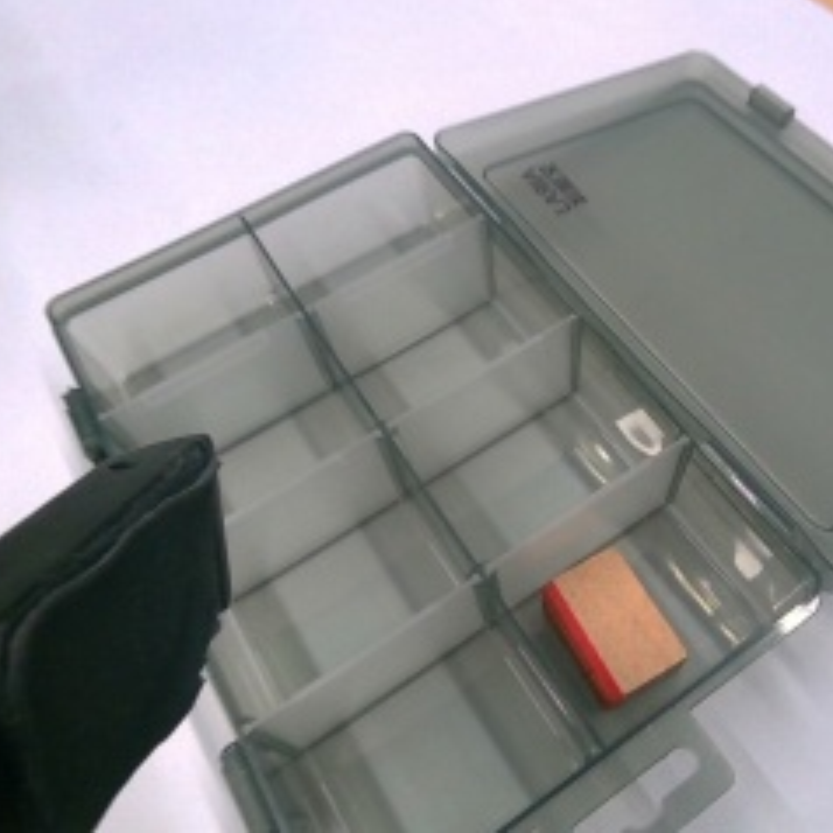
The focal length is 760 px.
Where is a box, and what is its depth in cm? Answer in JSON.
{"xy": [582, 334], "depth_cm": 22.2}
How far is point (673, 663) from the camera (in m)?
0.192
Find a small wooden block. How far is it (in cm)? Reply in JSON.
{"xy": [603, 614], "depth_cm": 19.7}
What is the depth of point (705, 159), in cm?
29.3
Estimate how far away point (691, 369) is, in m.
0.244
